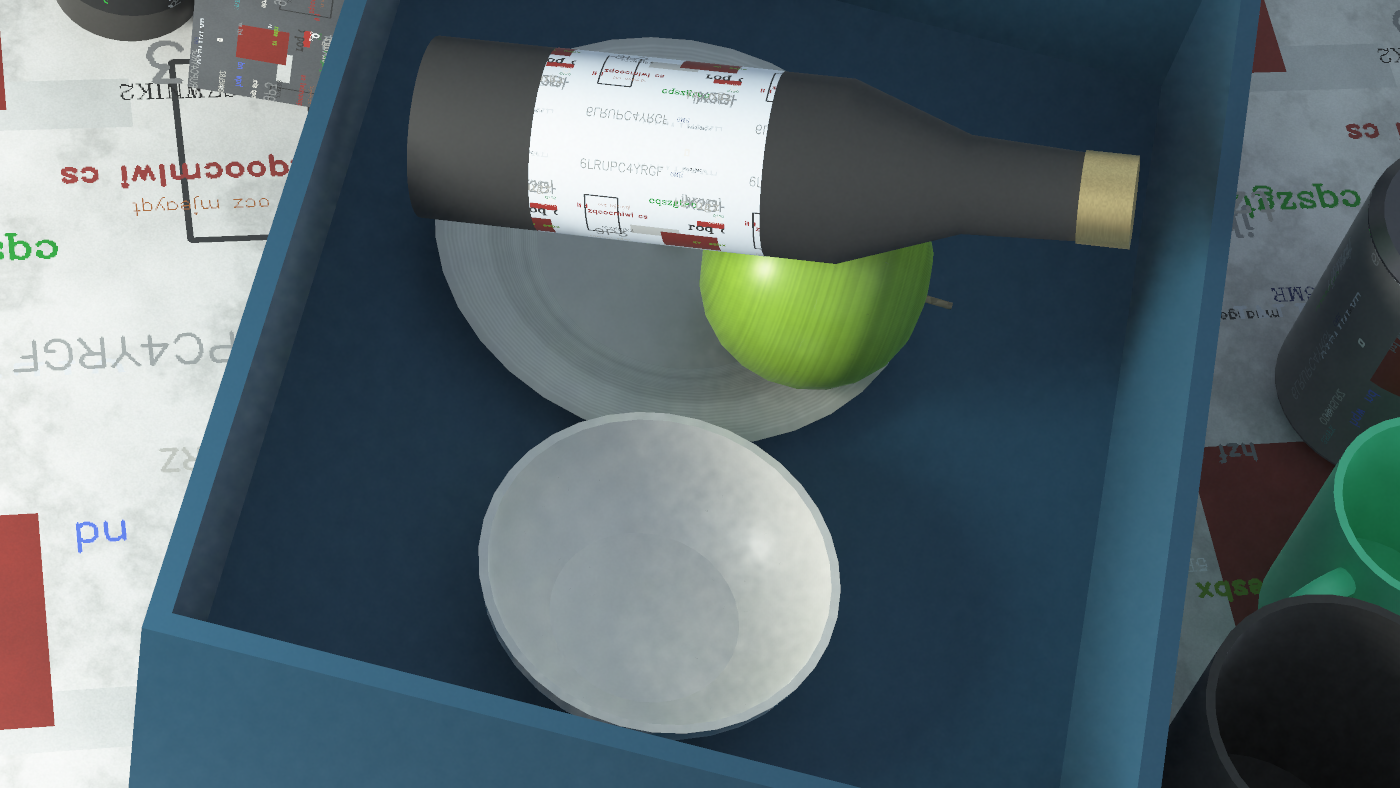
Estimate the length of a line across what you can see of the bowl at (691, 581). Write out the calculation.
True span: about 11.9 cm
Edge pixels: (482, 528), (836, 618)
Span in pixels = sqrt((836 - 482)^2 + (618 - 528)^2) = 365 px
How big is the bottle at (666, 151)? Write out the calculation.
True span: about 23.2 cm
Edge pixels: (409, 124), (1135, 202)
Span in pixels = sqrt((1135 - 409)^2 + (202 - 124)^2) = 730 px
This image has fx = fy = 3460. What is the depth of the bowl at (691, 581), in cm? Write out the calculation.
Depth = focal length * true span / span in pixels = 3460 * 11.9 / 365 = 112.8 cm
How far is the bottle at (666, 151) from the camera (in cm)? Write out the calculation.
Depth = focal length * true span / span in pixels = 3460 * 23.2 / 730 = 110.0 cm
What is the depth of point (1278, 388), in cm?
124.7
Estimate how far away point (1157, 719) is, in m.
1.032
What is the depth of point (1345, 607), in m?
1.078
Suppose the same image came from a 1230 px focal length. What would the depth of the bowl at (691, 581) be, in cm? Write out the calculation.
Depth = focal length * true span / span in pixels = 1230 * 11.9 / 365 = 40.1 cm
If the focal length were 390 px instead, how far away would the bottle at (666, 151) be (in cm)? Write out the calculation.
Depth = focal length * true span / span in pixels = 390 * 23.2 / 730 = 12.4 cm
